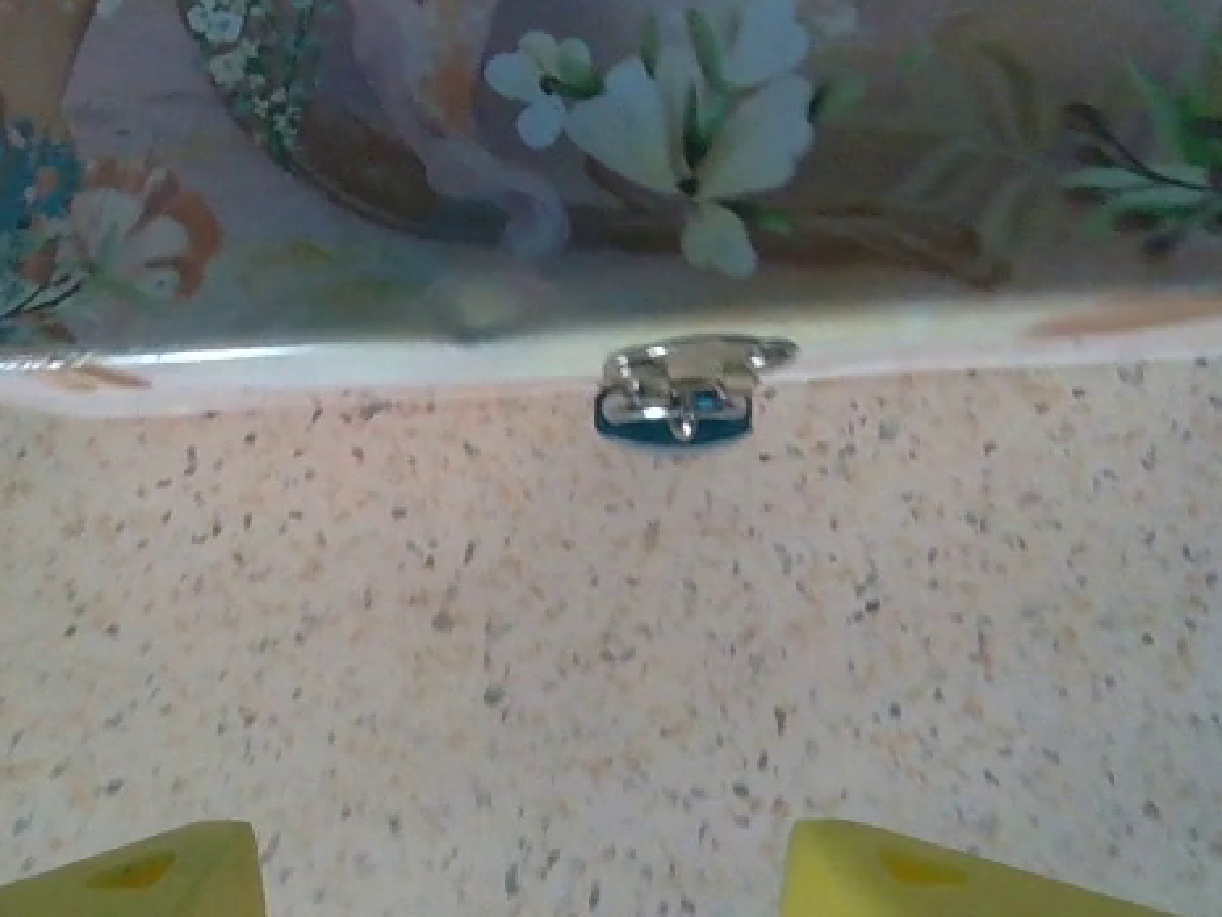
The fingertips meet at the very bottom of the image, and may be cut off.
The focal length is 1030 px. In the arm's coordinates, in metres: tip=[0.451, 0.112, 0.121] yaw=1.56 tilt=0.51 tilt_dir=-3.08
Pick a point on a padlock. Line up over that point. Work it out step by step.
Padlock: pixel (681, 398)
Where the gripper would land: (541, 699)
Error right in the image: about 0.020 m
Error up in the image: about 0.049 m
Image right, in the arm's axes = (cos(yaw), sin(yaw)) = (cos(1.56), sin(1.56)) = (0.011, 1.000)
Image up, in the arm's axes = (-sin(yaw), cos(yaw)) = (-1.000, 0.011)
Move = error right * image right + error up * image up = 0.020 * (0.011, 1.000) + 0.049 * (-1.000, 0.011) = (-0.049, 0.021) m
Target = tip + move = (0.451, 0.112) + (-0.049, 0.021) = (0.402, 0.133) m
Length of the move = sqrt((-0.049)^2 + 0.021^2) = 0.053 m
Lined up to begin with (within 0.02 m)? 0.053 >= 0.02, so no
